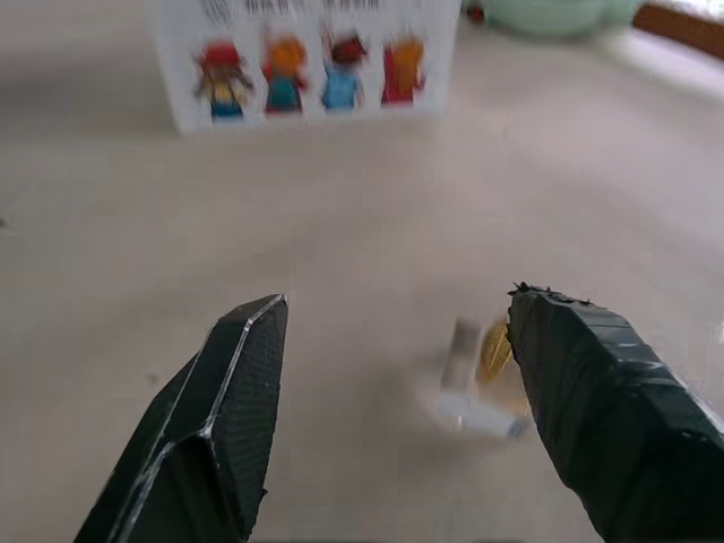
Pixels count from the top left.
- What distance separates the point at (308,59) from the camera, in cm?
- The camera is 23.0 cm from the point at (308,59).
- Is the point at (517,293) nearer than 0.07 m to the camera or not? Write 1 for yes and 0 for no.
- 0
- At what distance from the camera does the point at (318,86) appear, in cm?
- 24.4 cm.
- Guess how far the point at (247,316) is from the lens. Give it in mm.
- 81 mm.
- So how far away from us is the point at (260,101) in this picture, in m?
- Its depth is about 0.242 m.
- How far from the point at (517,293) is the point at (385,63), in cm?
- About 18.8 cm.
